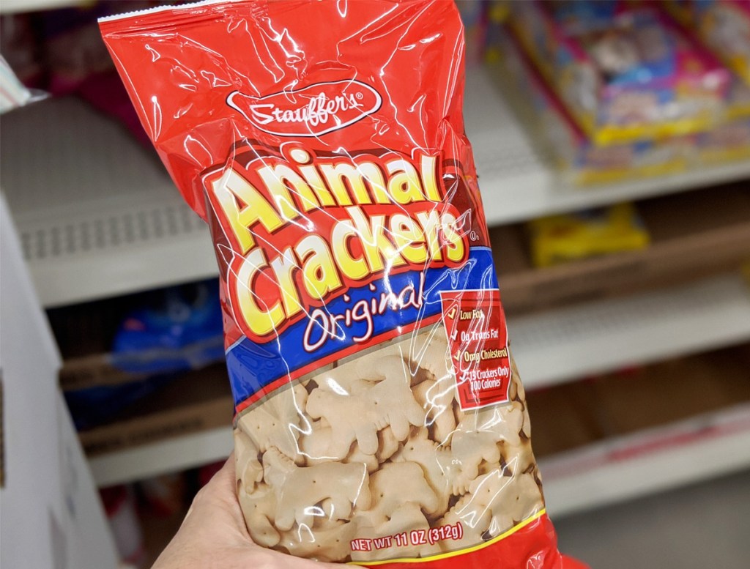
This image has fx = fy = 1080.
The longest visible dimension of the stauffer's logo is 73 mm.
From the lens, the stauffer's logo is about 524 mm away.
